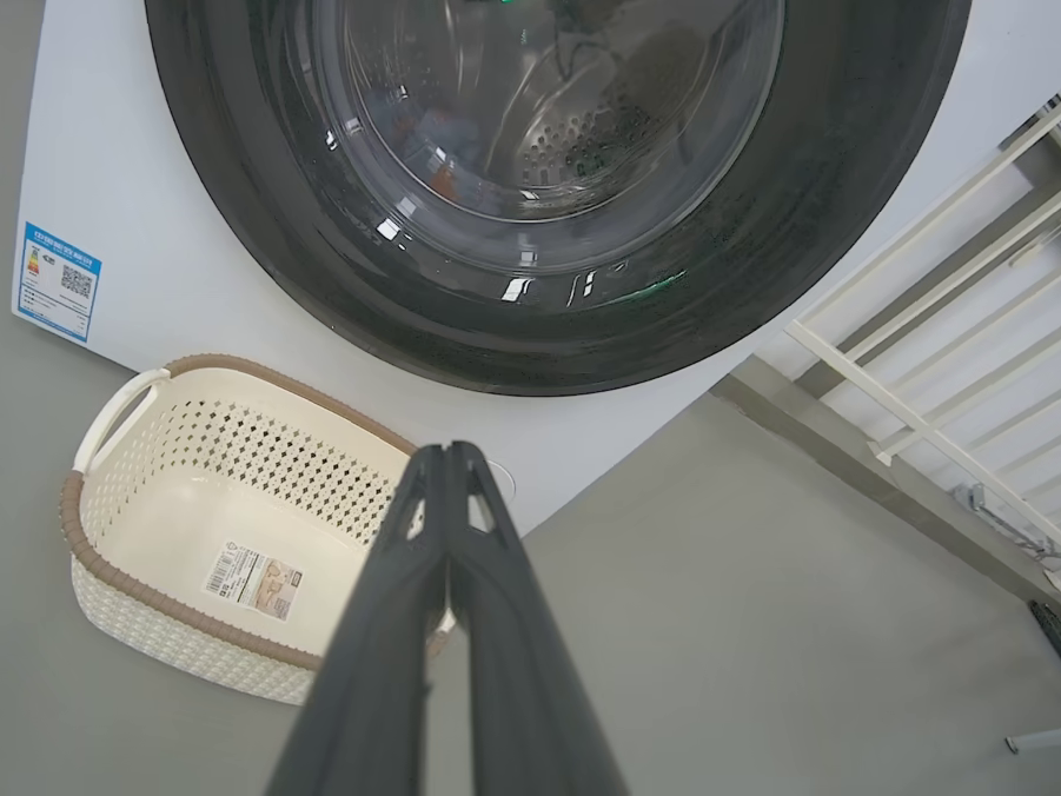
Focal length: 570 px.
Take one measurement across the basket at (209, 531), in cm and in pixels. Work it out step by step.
Actual size ~ 22.6 cm
Edge pixels: (155, 657), (278, 374)
Size in pixels = sqrt((278 - 155)**2 + (657 - 374)**2) = 309 px
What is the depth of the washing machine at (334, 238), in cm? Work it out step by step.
Actual size ~ 67.7 cm
Edge pixels: (18, 238), (887, 238)
Size in pixels = 887 - 18 = 869 px
Distance from the camera = focal length * actual size / size in pixels = 570 * 67.7 / 869 = 44.4 cm
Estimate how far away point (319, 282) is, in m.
0.42
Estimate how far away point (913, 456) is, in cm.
162.9
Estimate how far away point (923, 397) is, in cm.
149.6
